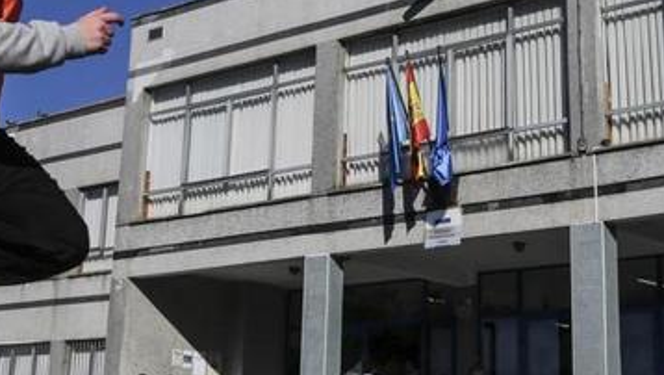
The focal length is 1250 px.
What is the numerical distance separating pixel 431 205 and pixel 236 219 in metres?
4.49

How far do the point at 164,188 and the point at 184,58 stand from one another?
267cm

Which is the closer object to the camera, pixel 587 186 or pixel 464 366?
pixel 587 186

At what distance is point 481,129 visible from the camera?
20.9 meters

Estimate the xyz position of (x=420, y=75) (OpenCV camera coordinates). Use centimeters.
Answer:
(154, -196, 2174)

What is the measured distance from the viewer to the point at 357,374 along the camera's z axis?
2542 centimetres

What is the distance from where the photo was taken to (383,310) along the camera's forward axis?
82.8 ft

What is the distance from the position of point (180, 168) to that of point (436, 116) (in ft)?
21.5

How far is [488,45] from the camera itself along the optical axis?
824 inches

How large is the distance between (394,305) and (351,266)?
5.71ft

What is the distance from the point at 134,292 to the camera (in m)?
25.3

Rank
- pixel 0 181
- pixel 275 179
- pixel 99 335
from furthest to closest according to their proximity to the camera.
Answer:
pixel 99 335
pixel 275 179
pixel 0 181

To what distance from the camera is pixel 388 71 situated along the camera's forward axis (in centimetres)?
2203

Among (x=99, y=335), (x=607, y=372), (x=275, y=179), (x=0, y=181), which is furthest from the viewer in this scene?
(x=99, y=335)

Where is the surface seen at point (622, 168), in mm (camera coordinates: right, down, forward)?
(4296, -285, 18369)

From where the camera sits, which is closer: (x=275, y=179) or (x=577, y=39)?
(x=577, y=39)

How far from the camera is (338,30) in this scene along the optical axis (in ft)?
75.2

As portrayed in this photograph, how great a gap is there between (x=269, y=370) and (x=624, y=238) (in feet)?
33.0

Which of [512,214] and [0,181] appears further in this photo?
[512,214]

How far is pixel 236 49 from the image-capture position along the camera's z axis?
24631mm

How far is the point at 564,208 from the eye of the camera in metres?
19.0

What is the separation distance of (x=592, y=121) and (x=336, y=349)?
6.14m

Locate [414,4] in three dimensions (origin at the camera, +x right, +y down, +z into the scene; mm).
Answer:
(1446, -3202, 21777)
